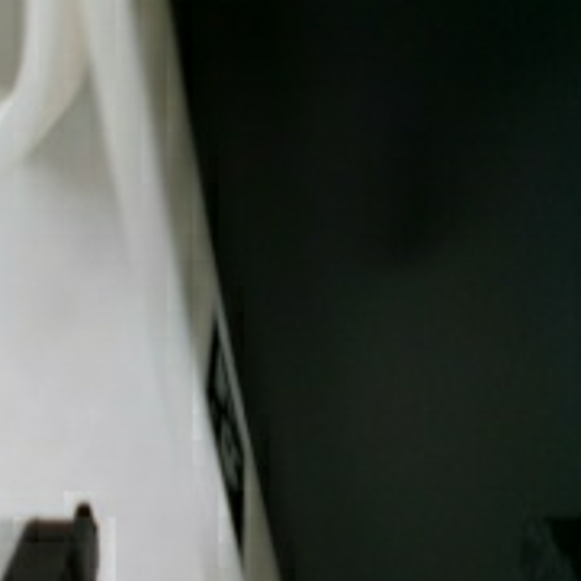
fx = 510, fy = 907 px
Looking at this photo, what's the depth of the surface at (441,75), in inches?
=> 4.2 inches
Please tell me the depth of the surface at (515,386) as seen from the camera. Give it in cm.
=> 12.4 centimeters
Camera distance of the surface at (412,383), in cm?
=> 12.1 centimeters
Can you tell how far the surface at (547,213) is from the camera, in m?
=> 0.115 meters
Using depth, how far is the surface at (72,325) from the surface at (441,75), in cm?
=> 8.3 centimeters
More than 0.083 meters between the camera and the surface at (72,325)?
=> yep
